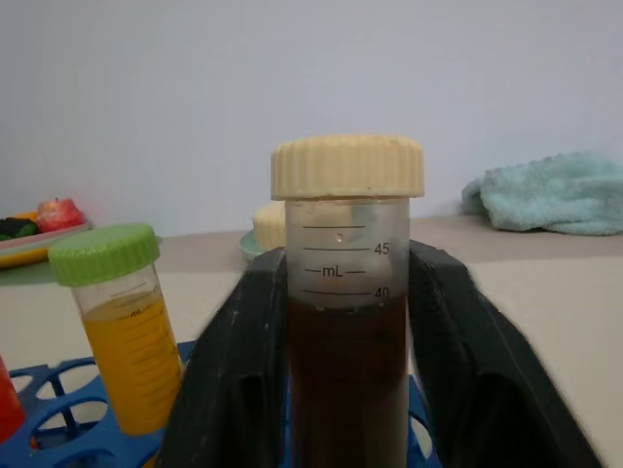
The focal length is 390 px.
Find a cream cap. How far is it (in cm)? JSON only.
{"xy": [332, 166], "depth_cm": 7.7}
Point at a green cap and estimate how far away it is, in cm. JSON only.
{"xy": [104, 253], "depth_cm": 12.4}
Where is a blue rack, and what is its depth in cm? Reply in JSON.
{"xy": [90, 444], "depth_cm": 13.8}
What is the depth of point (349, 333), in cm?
8.1
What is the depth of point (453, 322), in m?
0.065
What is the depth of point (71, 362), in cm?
19.1
